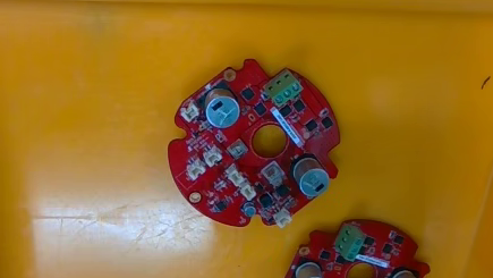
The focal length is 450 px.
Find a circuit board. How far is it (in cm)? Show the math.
Location: (223, 173)
Edge pixels: (190, 202), (317, 89)
Size in pixels = √((317 - 190)² + (202 - 89)²) = 170 px
True size ≈ 9.0 cm
Distance from the camera = focal length × true size / size in pixels = 450 × 9.0 / 170 = 23.8 cm
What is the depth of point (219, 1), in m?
0.155
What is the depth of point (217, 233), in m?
0.266
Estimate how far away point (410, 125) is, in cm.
24.8
